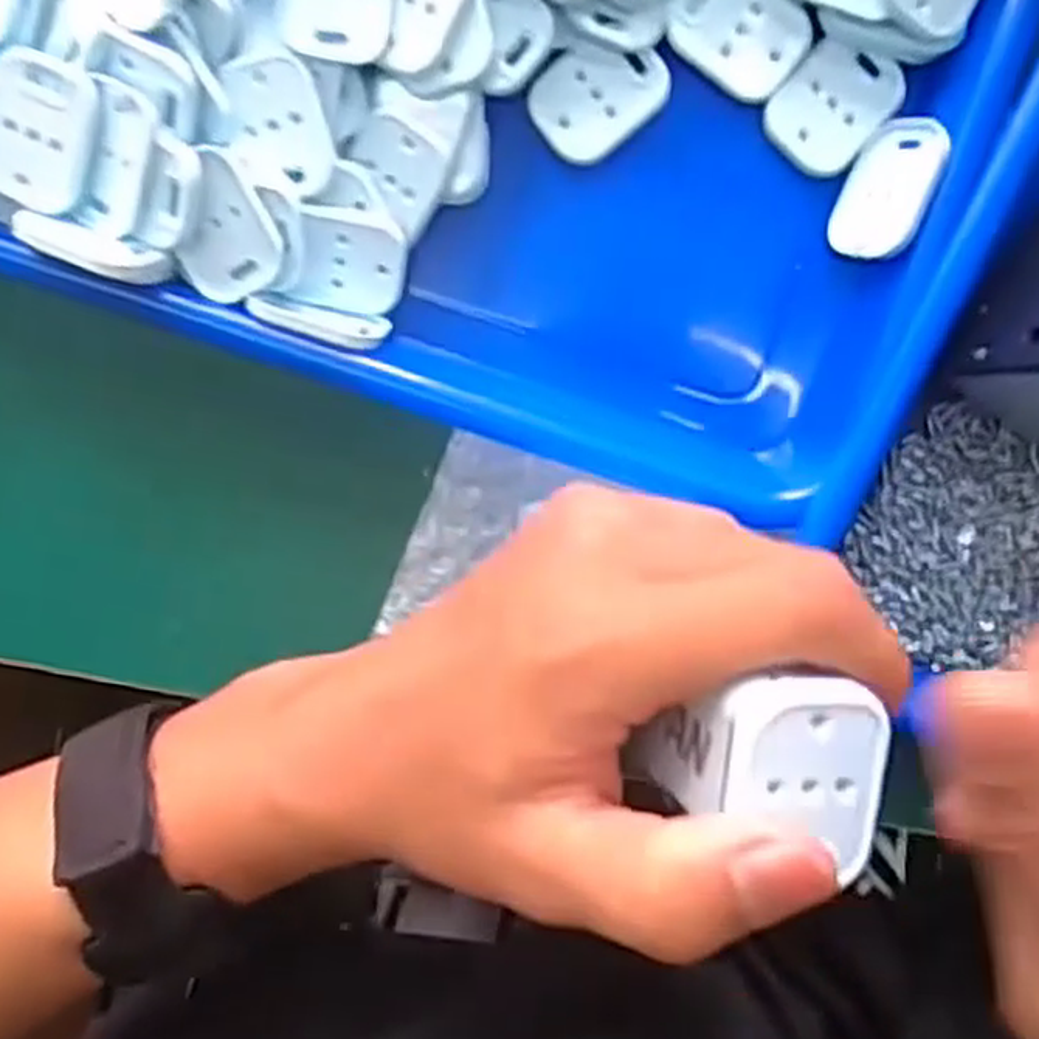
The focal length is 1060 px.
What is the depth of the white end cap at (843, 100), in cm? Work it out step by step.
Endpoints: (891, 60), (797, 167)
True size ≈ 4.2 cm
Size in pixels = √((891 - 797)² + (167 - 60)²) = 142 px
Distance = focal length × true size / size in pixels = 1060 × 4.2 / 142 = 31.4 cm
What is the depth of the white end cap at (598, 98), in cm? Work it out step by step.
Endpoints: (549, 147), (656, 51)
True size ≈ 4.3 cm
Size in pixels = √((656 - 549)² + (147 - 51)²) = 144 px
Distance = focal length × true size / size in pixels = 1060 × 4.3 / 144 = 31.7 cm
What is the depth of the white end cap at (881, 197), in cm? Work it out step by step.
Endpoints: (920, 118), (857, 260)
True size ≈ 4.5 cm
Size in pixels = √((920 - 857)² + (260 - 118)²) = 155 px
Distance = focal length × true size / size in pixels = 1060 × 4.5 / 155 = 30.8 cm
